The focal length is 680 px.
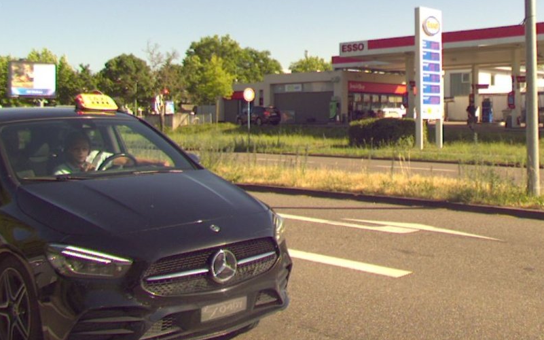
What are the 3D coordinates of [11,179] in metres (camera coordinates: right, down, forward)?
(-1.67, 0.04, 4.64)

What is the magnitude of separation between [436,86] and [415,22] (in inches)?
124

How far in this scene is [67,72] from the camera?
70.6 m

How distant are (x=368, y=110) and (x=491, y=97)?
43.8 feet

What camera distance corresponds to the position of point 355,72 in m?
56.2

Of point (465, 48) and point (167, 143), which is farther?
point (465, 48)

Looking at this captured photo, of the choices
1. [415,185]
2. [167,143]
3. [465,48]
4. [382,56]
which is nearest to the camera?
[167,143]

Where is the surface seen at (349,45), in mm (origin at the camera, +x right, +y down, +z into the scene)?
(5172, -8017, 44511)

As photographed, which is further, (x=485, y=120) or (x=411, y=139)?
(x=485, y=120)

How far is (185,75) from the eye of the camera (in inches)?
3141

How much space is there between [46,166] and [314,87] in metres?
51.1

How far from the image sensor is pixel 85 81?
70606 mm

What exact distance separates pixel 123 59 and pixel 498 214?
69.2m

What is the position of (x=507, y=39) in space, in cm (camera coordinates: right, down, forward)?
(1304, -698, 3585)

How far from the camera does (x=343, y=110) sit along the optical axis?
5414 centimetres

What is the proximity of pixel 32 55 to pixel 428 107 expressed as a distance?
53.9 m

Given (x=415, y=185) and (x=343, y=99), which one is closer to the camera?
(x=415, y=185)

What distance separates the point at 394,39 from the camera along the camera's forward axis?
41.6 m

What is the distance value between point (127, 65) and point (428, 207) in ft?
218

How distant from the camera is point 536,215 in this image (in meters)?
8.74

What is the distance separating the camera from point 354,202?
10.7 meters

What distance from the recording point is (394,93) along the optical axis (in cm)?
5907

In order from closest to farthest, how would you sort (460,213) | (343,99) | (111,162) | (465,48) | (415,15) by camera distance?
(111,162), (460,213), (415,15), (465,48), (343,99)
